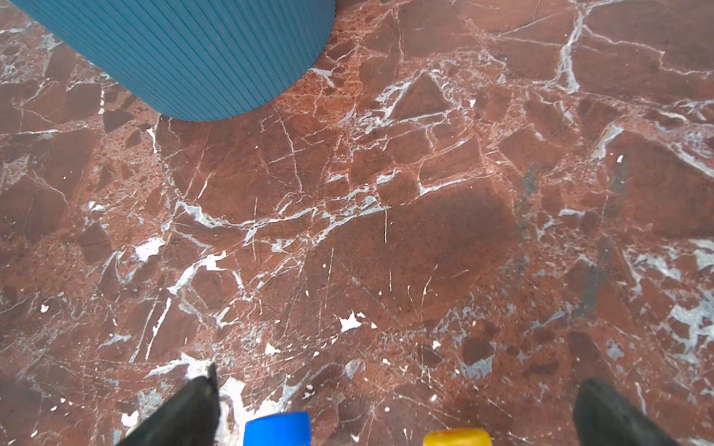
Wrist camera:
what is distance of the spot at pixel column 635, row 228 to the camera
Give it in inches. Number only.

7.8

For the spot at pixel column 303, row 267 and the spot at pixel column 318, row 58, which is farther from the camera?

spot at pixel column 318, row 58

I want to know how far the spot at pixel column 635, row 228 is from the spot at pixel column 161, row 382. Give it in inches. Number only.

11.6

So how far is the spot at pixel column 591, row 147 from the spot at pixel column 509, row 433? Give it in inches. Number only.

6.6

The spot at pixel column 96, row 52 further away than the spot at pixel column 509, row 433? True or false?

True

